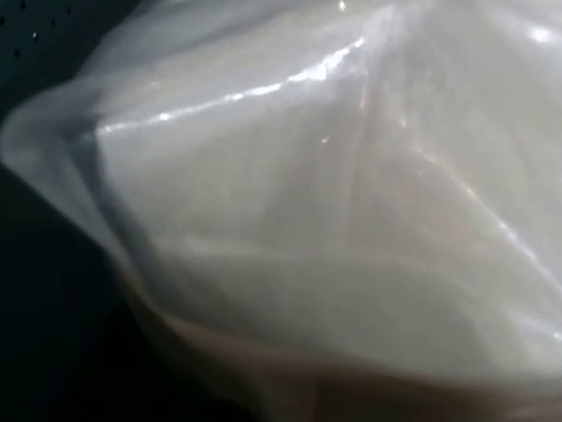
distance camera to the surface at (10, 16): 13.0 in.
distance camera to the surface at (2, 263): 9.6 in.
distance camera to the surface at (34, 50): 14.0 in.
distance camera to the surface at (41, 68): 13.8 in.
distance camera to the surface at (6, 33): 12.9 in.
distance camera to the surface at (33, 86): 13.2 in.
